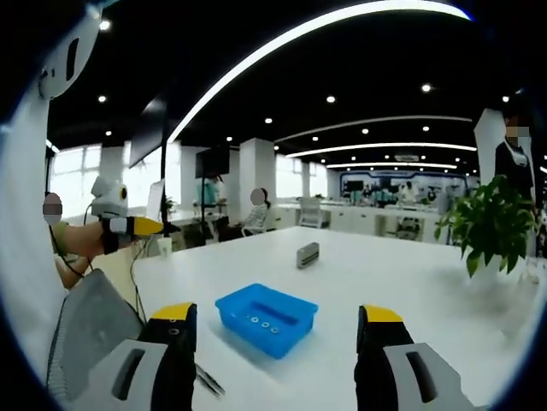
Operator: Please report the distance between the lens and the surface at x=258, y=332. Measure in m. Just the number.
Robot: 0.24
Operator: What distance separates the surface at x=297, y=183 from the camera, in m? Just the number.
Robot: 5.52
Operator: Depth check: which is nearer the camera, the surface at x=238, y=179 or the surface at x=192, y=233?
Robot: surface at x=192, y=233
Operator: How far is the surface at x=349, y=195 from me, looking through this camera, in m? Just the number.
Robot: 5.19
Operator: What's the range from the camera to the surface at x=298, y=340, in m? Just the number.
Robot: 0.27
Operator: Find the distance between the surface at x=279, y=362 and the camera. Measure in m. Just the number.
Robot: 0.22
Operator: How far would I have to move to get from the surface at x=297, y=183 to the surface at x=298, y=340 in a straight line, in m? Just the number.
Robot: 5.46
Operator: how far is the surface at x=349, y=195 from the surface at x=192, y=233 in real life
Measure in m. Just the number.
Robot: 4.49
